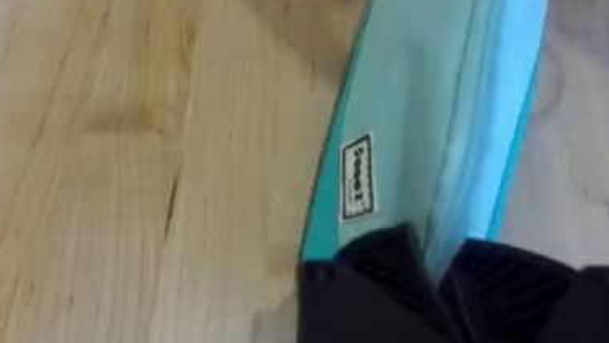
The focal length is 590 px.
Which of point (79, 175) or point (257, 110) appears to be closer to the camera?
point (79, 175)

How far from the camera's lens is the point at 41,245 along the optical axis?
0.247 meters

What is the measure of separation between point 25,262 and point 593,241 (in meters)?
0.257

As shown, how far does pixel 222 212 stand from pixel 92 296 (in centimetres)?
6.5

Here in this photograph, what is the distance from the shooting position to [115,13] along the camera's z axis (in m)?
0.304

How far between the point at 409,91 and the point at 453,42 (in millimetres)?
23

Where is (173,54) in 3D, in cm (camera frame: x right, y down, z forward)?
(-6.6, -5.9, 29.8)

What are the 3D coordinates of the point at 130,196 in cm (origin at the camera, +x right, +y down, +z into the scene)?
(-7.8, 1.1, 26.2)

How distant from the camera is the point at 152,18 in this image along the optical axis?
0.306 m

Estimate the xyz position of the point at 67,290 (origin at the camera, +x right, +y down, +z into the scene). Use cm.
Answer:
(-9.8, 4.9, 24.0)

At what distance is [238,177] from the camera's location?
273mm

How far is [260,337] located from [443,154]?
0.108 meters

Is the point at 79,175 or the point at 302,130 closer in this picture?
the point at 79,175

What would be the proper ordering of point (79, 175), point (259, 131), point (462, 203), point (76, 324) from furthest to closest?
point (259, 131) → point (79, 175) → point (76, 324) → point (462, 203)

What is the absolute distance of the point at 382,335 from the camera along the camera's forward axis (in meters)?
0.113

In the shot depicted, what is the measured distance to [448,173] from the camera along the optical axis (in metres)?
0.195

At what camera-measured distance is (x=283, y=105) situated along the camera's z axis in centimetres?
29.3

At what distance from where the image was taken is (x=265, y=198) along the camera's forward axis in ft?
0.884

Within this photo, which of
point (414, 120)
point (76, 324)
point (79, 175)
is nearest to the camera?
point (414, 120)

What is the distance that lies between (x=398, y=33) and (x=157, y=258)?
138 millimetres

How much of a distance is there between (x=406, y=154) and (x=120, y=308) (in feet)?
0.432

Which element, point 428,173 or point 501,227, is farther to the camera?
point 501,227

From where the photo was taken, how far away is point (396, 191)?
0.683 feet
